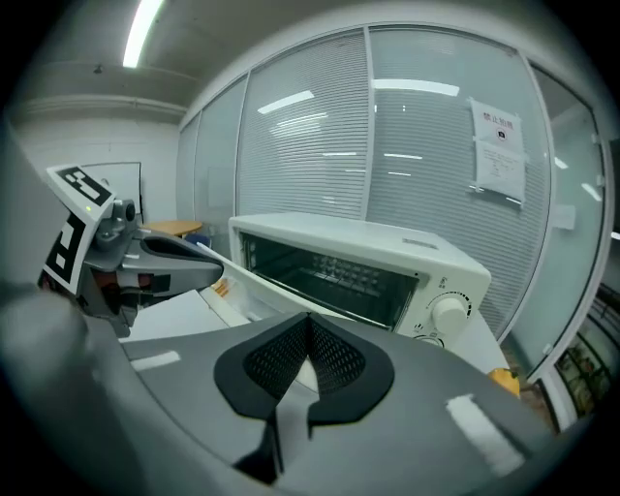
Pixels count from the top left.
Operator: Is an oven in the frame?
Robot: yep
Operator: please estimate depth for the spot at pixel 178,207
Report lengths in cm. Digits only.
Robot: 208
